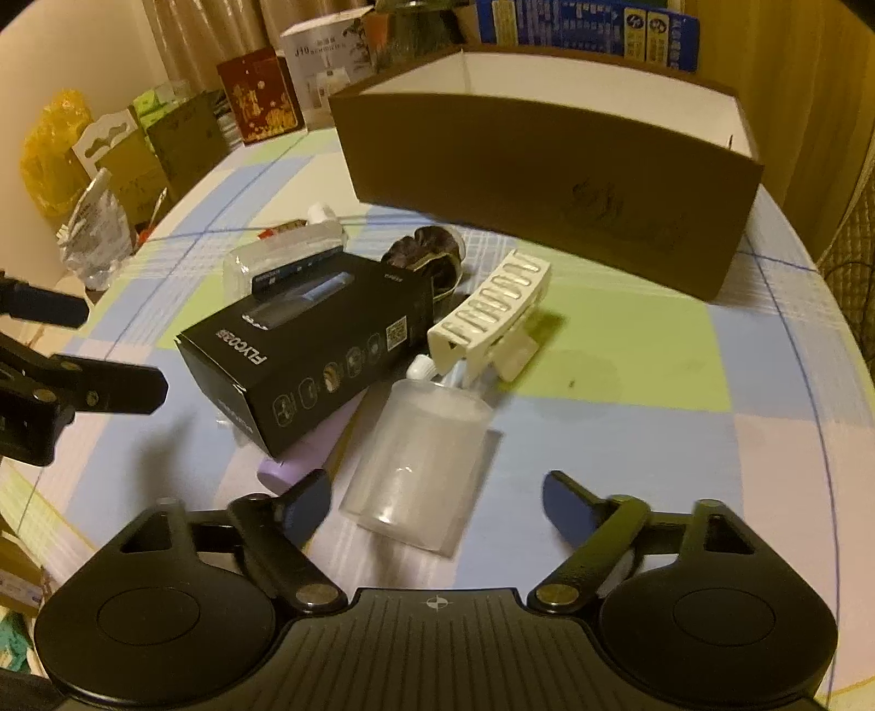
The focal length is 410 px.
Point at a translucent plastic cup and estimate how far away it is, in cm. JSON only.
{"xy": [411, 490], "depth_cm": 19.7}
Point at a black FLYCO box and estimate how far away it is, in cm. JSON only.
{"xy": [287, 354], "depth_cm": 17.0}
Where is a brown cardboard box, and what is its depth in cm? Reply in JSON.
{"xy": [608, 161], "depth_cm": 21.5}
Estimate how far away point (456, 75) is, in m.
0.412
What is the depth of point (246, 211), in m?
0.418
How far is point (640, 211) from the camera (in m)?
0.230
